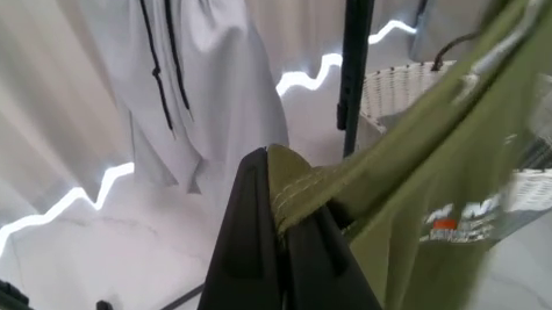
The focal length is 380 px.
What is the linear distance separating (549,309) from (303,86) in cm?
106.6

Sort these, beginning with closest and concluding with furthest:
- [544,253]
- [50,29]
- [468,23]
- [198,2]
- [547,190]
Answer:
[198,2] → [547,190] → [50,29] → [544,253] → [468,23]

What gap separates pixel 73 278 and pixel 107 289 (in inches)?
4.92

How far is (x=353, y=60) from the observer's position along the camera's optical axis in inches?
28.17

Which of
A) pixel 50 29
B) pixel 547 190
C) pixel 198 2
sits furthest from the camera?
pixel 50 29

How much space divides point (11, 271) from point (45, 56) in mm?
697

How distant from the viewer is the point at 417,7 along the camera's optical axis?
170.5 centimetres

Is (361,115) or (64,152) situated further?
(64,152)

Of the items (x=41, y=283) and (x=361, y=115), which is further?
(x=41, y=283)

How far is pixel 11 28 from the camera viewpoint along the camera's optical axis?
2.859ft

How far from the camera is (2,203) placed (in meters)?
1.13

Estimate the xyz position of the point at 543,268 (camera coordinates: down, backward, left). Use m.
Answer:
(0.301, -1.056, -0.696)

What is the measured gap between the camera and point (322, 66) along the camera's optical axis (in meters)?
1.65

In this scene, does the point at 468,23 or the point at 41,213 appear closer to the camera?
the point at 41,213

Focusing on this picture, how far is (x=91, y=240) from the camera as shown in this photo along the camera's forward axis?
117.5cm

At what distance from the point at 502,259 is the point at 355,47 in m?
0.77

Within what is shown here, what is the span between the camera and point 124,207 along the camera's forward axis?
1.25m

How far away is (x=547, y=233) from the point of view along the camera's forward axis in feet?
3.67

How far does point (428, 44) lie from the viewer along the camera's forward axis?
1.61m

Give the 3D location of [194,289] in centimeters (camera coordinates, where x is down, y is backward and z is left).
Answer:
(39.2, -106.4, 23.8)

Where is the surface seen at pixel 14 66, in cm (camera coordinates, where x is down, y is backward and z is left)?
(-23.2, -92.3, 68.3)

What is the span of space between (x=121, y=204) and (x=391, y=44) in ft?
4.36

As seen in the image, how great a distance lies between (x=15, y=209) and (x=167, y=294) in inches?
23.92
